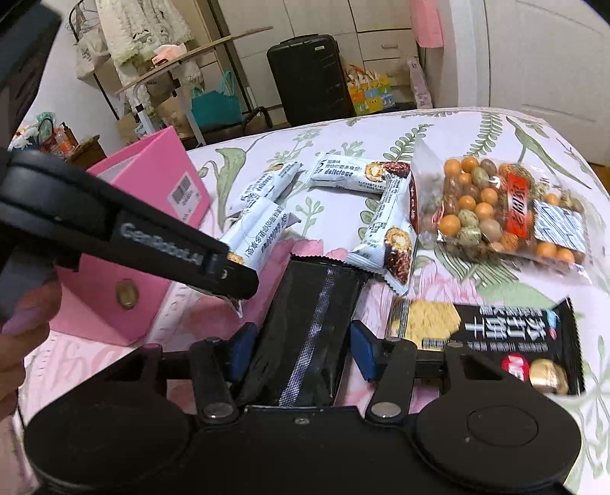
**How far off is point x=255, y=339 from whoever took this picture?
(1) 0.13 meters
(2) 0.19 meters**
1

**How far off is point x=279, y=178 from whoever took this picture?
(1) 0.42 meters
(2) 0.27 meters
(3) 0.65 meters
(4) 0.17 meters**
2

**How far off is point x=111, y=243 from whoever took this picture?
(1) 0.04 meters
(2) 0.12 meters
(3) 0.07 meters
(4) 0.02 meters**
3

